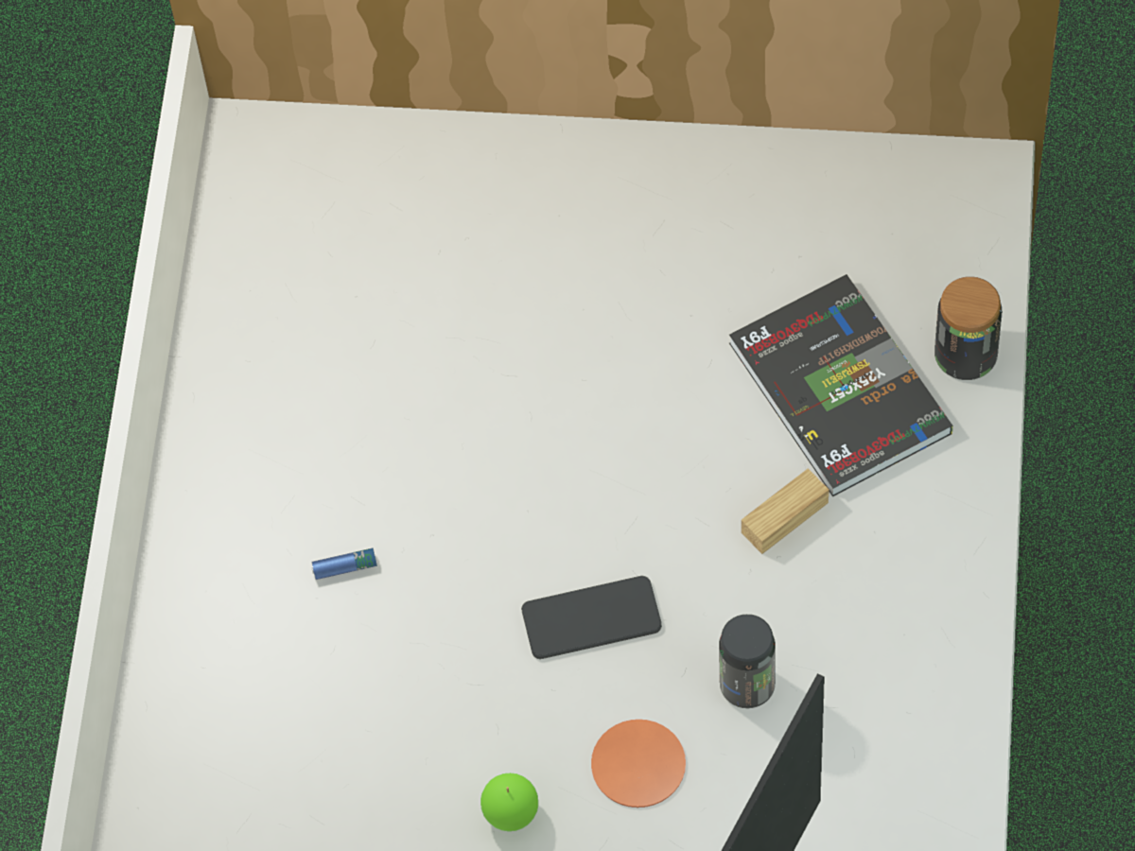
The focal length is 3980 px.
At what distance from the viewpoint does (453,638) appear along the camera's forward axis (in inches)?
170.65

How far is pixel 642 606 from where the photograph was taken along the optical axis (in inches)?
170.62

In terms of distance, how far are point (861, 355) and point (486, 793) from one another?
0.678m

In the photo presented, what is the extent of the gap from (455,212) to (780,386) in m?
0.446

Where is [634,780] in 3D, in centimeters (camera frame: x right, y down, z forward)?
(7.1, 37.9, 424.1)

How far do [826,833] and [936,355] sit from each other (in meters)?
0.583

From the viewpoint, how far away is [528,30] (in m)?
4.496

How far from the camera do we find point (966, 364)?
4.420 meters

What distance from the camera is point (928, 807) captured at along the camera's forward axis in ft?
13.833

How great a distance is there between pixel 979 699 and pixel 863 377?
403 mm

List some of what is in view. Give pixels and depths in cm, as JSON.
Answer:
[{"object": "coaster", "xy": [637, 763], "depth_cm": 425.1}, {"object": "jar", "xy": [747, 661], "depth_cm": 417.3}]

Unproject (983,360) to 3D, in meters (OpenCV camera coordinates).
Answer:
(0.462, -0.072, 4.420)

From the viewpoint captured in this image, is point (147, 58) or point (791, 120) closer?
point (791, 120)

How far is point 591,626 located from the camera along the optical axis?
4.325m

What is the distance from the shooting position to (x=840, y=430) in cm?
441.2

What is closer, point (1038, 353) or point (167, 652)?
point (167, 652)

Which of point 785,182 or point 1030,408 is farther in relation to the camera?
point 1030,408

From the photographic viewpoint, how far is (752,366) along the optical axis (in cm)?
445.5
